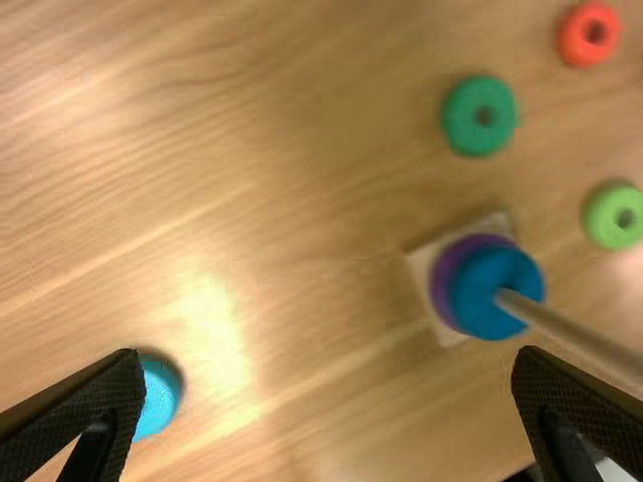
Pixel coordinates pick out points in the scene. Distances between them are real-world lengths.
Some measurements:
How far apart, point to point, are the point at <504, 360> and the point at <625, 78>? The distance from the point at <504, 360> to the point at <625, 78> is 25.1 centimetres.
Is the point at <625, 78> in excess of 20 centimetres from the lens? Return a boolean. true
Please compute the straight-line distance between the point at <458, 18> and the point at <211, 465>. As the crow flies, the point at <458, 18> to the point at <211, 465> is 39.9 centimetres.
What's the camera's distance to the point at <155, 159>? In this image, the depth of the point at <155, 159> is roughly 27.3 centimetres.
